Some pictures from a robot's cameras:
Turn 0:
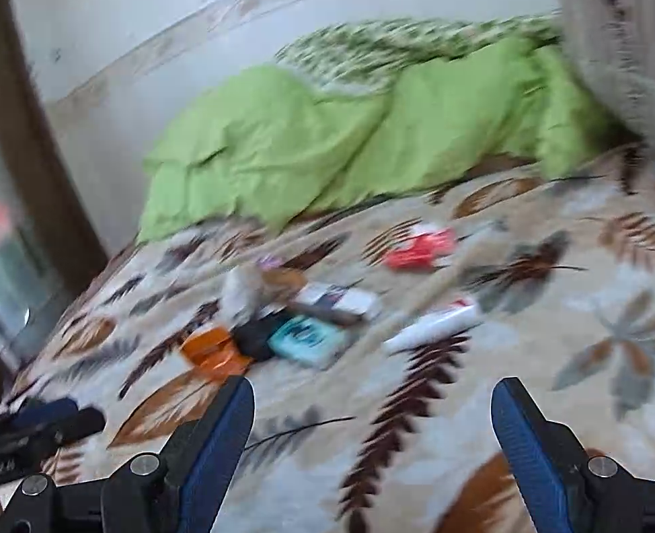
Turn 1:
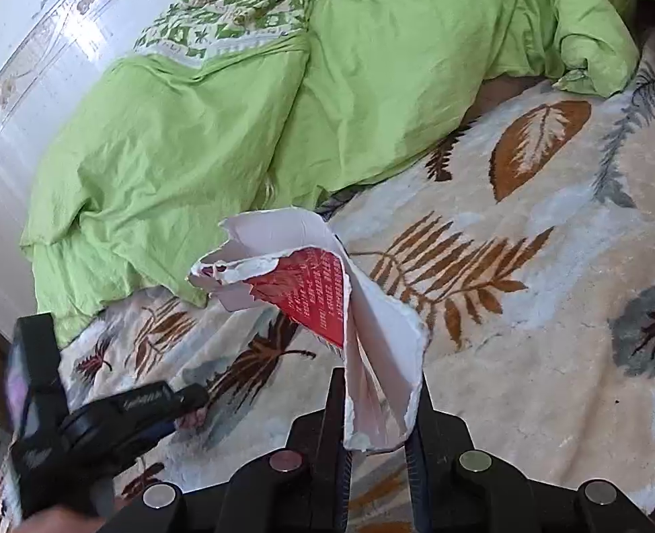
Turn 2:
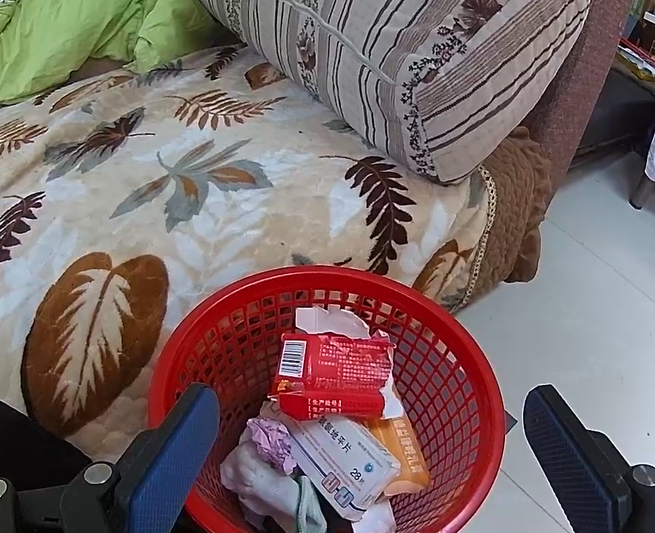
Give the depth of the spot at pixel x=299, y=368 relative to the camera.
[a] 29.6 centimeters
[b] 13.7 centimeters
[a] 29.6 centimeters
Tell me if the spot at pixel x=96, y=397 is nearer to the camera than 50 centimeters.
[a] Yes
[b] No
[a] Yes
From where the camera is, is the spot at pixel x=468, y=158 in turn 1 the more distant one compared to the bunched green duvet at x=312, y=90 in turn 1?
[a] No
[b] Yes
[a] No
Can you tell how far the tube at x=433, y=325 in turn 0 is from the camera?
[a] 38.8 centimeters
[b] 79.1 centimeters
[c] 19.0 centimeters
[a] 38.8 centimeters
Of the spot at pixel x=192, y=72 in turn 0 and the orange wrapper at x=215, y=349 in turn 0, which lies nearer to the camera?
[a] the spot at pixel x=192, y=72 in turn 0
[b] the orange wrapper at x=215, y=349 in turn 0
[b] the orange wrapper at x=215, y=349 in turn 0
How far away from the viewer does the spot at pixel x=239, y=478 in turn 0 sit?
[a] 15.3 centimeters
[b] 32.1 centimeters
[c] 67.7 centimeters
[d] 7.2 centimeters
[b] 32.1 centimeters
